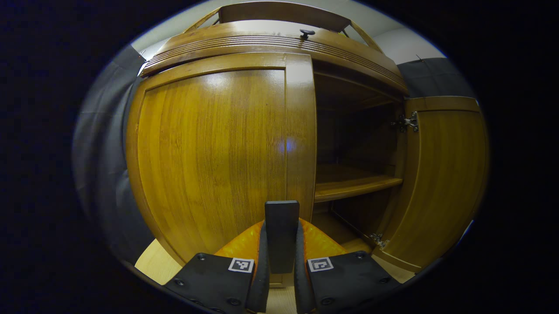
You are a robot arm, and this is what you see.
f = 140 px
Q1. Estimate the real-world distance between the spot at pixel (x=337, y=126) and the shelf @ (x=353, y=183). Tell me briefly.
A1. About 35.6 centimeters.

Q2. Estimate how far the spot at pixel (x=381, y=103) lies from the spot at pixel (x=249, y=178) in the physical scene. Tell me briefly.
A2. 38.2 centimeters

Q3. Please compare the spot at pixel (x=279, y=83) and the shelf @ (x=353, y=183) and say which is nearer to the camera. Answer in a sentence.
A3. The spot at pixel (x=279, y=83) is in front.

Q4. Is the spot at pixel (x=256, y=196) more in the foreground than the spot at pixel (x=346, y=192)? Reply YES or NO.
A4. YES

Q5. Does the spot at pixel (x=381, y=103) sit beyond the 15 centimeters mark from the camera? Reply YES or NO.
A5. YES

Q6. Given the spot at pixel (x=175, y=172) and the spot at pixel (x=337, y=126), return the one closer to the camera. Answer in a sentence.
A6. The spot at pixel (x=175, y=172) is the nearer one.

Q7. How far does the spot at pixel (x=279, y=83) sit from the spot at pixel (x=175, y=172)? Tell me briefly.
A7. About 17.7 centimeters, straight-line.

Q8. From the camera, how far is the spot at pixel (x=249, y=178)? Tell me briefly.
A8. 15.6 centimeters or so.

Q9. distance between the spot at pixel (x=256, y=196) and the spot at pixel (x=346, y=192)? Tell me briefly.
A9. About 15.2 centimeters, straight-line.

